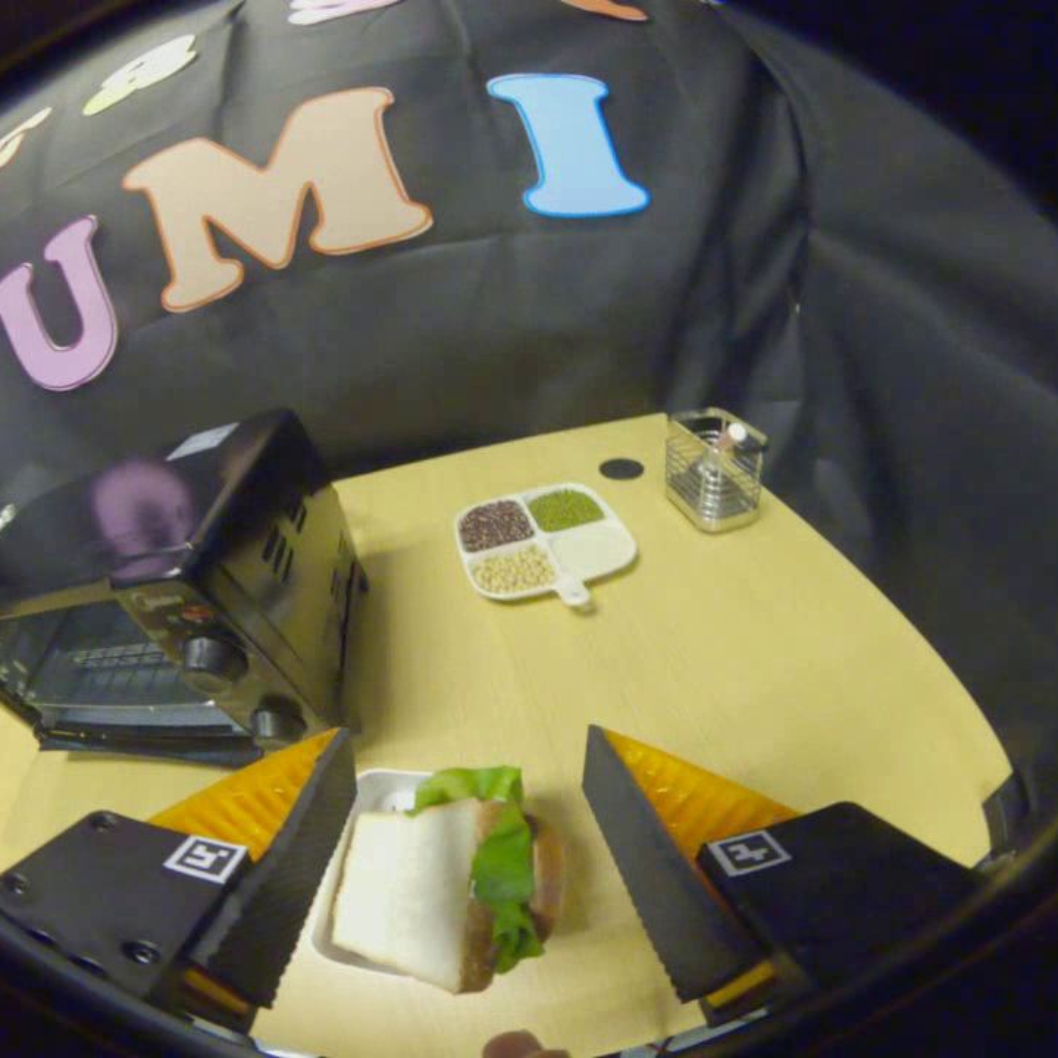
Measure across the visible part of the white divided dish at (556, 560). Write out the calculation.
Physical size ≈ 16.0 cm
Opposite edges: (463, 568), (628, 531)
Apparent size = √((628 - 463)² + (568 - 531)²) = 169 px
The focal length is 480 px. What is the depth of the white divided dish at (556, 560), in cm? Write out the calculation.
Distance from the camera = focal length · physical size / apparent size = 480 · 16.0 / 169 = 45.4 cm
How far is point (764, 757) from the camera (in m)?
0.247
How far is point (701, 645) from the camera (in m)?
0.335
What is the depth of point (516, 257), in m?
0.513
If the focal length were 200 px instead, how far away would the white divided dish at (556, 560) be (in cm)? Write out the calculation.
Distance from the camera = focal length · physical size / apparent size = 200 · 16.0 / 169 = 18.9 cm
